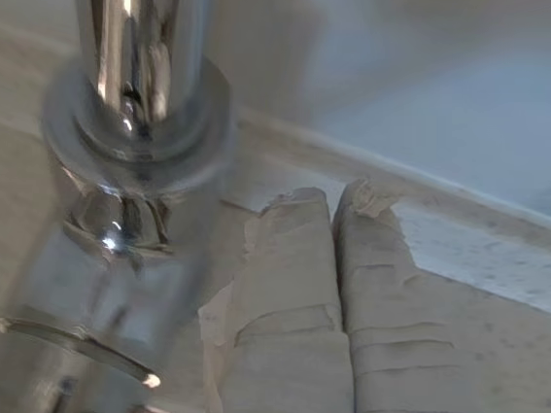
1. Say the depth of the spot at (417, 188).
~20 centimetres
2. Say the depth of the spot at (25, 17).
~19 centimetres
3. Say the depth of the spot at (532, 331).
~24 centimetres
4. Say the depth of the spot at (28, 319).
~14 centimetres
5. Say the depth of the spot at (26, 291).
~14 centimetres
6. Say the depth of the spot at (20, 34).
~20 centimetres
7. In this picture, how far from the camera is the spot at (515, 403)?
~22 centimetres
